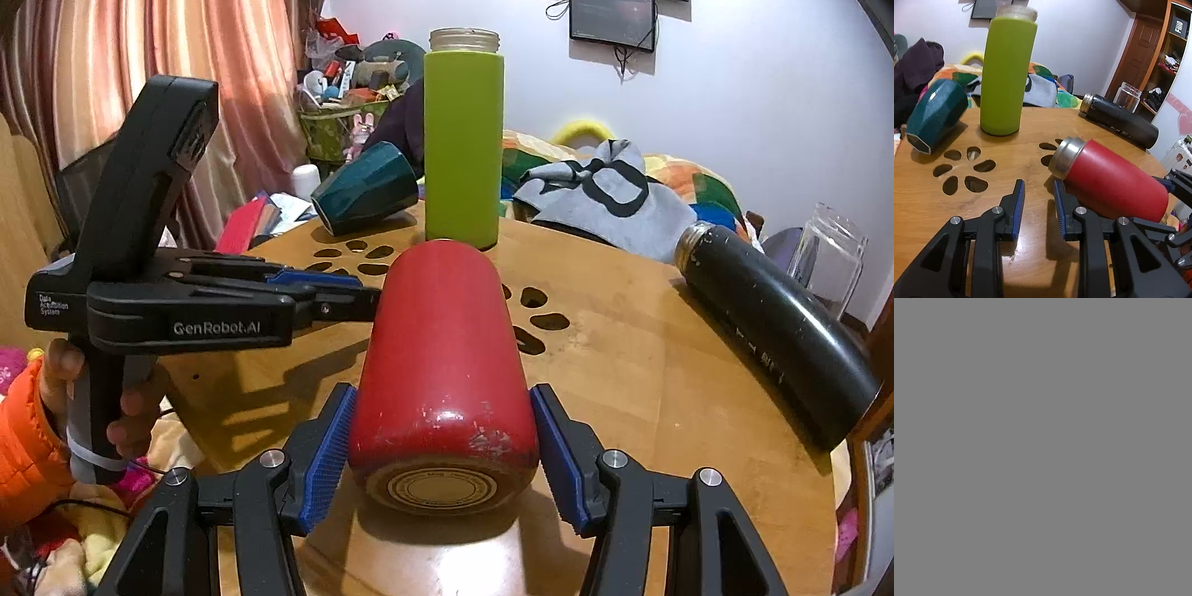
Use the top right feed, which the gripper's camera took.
Question: Find how much deeper the dark teal cup @ 935,118 is than the table @ 926,206 in this image. Answer in cm. No need to be exact.
Answer: 3 centimeters.

Question: Is the distance from the camera to the spot at 1030,128 smaller than the distance from the camera to the black flask @ 1120,121? (yes/no)
Answer: Yes.

Question: Can you tell me whether the spot at 1139,170 or the tall green bottle @ 1006,75 is closer to the camera?
Answer: The spot at 1139,170.

Question: The spot at 1147,129 is how far from the camera? Answer in cm. No need to be exact.
Answer: 26 centimeters.

Question: Taking depth into account, what's the distance between the dark teal cup @ 935,118 and the table @ 926,206? Answer in cm. No need to be exact.
Answer: 10 centimeters.

